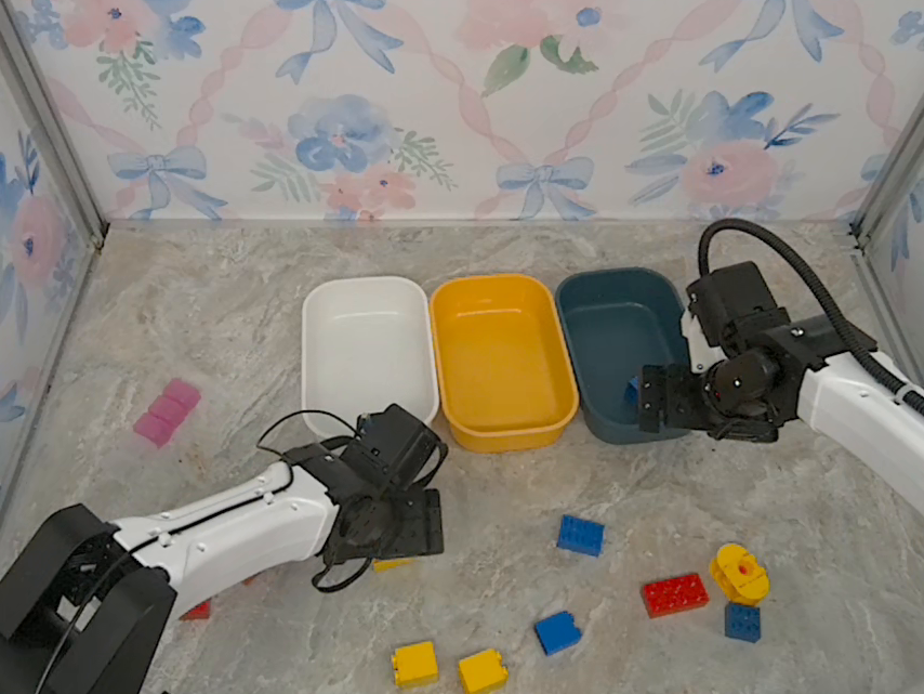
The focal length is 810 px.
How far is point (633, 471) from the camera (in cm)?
98.1
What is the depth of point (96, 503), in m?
0.947
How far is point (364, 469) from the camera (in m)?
0.707
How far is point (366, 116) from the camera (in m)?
1.124
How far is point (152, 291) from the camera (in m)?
1.154
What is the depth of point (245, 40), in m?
1.031
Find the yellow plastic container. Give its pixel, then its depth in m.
(509, 385), 1.038 m
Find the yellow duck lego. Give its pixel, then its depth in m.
(735, 570), 0.872 m
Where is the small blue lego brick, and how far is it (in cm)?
(743, 622), 84.6 cm
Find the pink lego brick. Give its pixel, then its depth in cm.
(179, 400), 102.1 cm
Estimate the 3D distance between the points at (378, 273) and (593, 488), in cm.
43.6
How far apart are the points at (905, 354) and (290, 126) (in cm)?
91.4
